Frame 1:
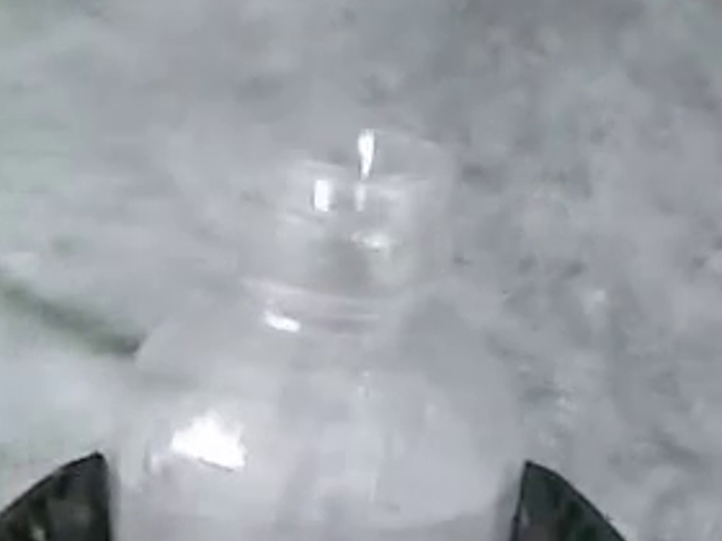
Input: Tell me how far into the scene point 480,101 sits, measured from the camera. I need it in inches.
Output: 7.7 inches
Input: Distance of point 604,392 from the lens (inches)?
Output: 8.2 inches
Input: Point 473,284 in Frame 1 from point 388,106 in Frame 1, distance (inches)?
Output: 1.3 inches
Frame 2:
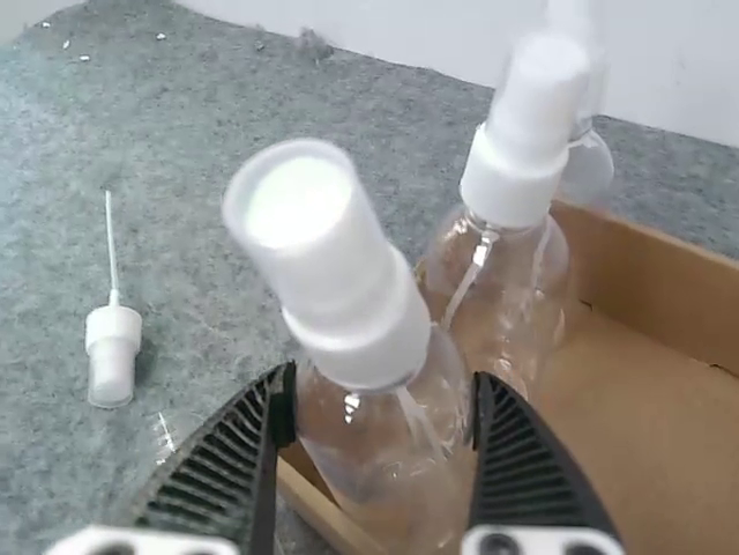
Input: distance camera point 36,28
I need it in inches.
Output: 19.4 inches
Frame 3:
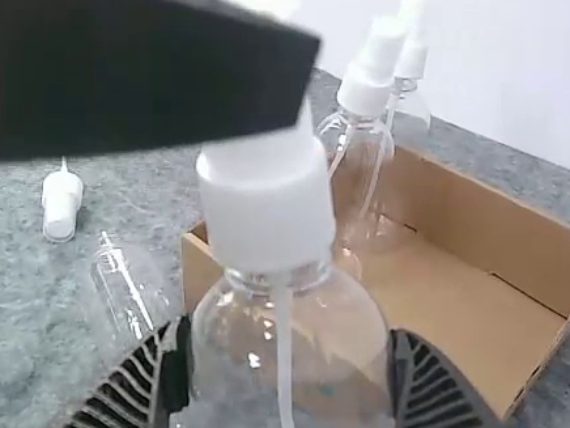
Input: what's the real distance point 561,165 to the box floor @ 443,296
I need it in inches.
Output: 7.7 inches
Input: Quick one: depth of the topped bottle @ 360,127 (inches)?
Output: 10.7 inches
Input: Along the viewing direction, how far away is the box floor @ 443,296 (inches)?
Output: 13.0 inches
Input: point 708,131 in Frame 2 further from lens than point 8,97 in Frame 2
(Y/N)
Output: N
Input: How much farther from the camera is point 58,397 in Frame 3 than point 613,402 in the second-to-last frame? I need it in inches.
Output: 2.0 inches
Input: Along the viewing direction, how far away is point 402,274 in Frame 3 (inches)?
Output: 13.5 inches
